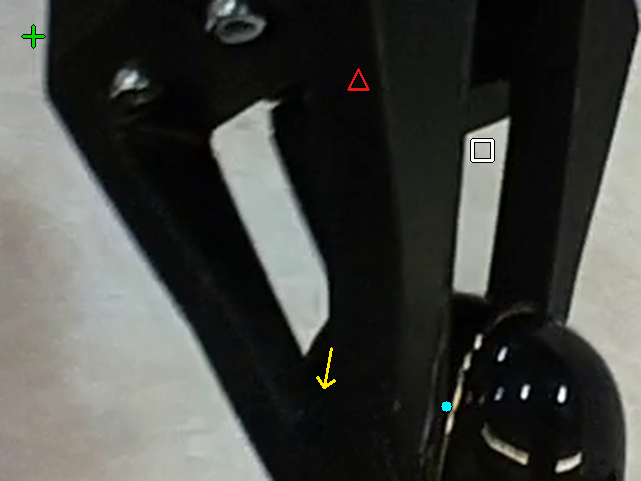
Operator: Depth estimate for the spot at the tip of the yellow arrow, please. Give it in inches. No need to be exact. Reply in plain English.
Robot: About 4 inches.
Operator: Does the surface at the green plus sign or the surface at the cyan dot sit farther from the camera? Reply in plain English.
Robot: the surface at the green plus sign
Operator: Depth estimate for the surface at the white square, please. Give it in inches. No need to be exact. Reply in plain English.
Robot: Somewhere near 21 inches.
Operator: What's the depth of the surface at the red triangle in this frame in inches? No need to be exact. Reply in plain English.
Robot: Roughly 3 inches from the viewpoint.
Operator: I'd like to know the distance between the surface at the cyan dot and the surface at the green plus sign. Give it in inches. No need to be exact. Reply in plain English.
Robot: Estimated: 20 inches.
